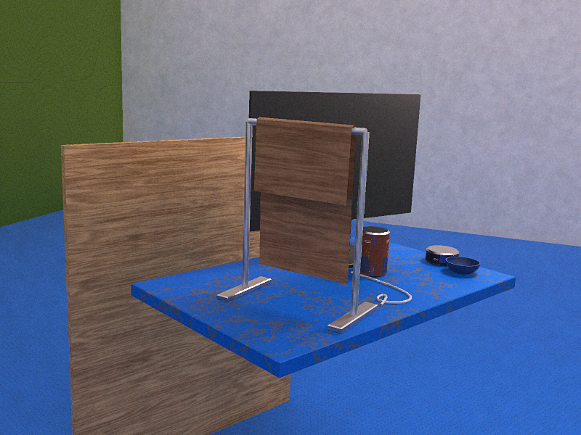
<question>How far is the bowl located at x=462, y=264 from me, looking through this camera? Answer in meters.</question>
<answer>approx. 1.62 meters</answer>
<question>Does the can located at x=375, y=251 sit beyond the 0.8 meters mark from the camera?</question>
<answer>yes</answer>
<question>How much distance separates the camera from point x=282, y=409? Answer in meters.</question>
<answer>approx. 2.25 meters</answer>
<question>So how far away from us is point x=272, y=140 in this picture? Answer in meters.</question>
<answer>approx. 1.28 meters</answer>
